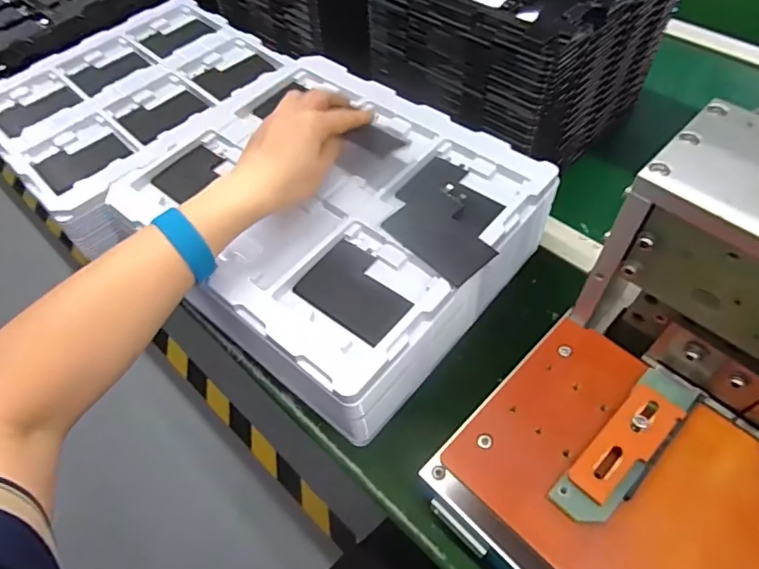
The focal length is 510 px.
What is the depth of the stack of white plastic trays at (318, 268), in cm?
49.3
